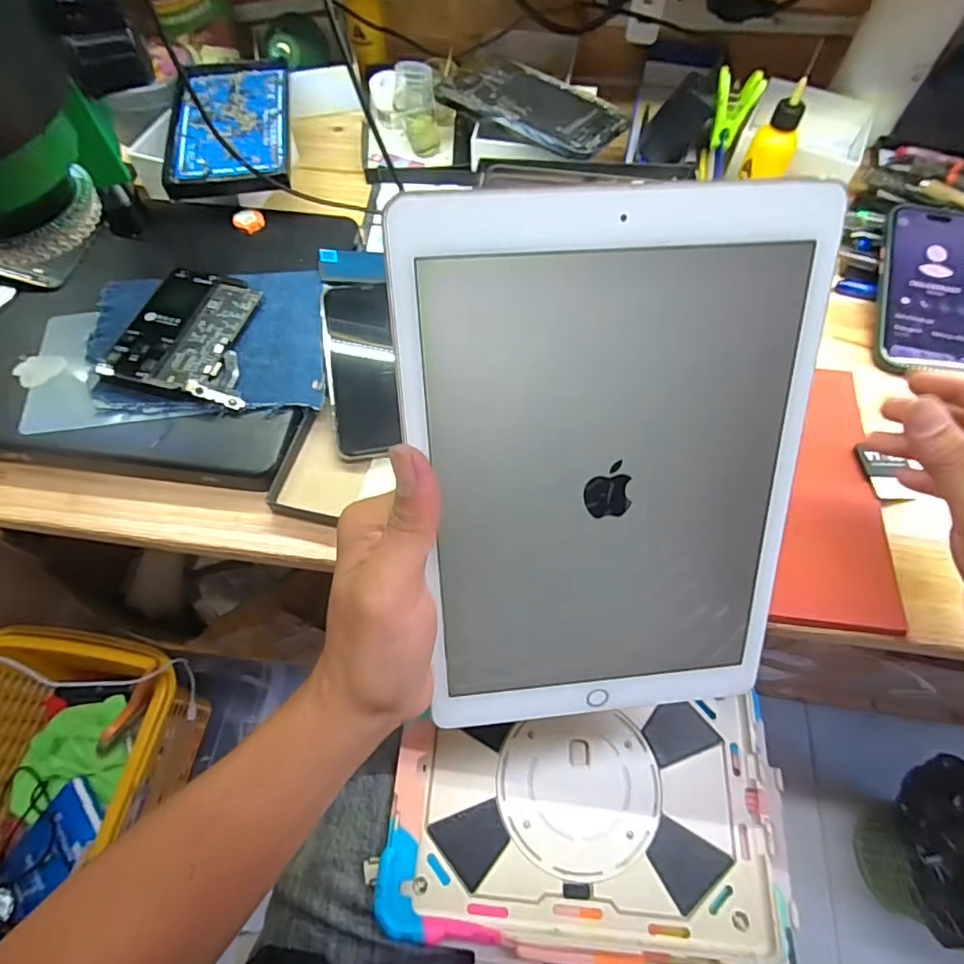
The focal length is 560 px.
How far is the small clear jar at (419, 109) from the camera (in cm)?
53.2
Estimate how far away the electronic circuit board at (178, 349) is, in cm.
40.5
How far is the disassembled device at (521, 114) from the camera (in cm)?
48.6
